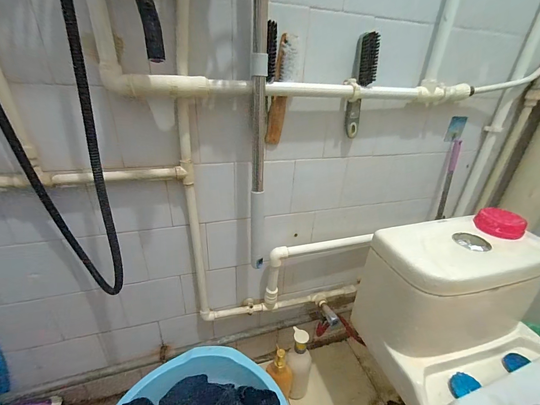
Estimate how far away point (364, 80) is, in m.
0.58
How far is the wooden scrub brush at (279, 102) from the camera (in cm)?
55.3
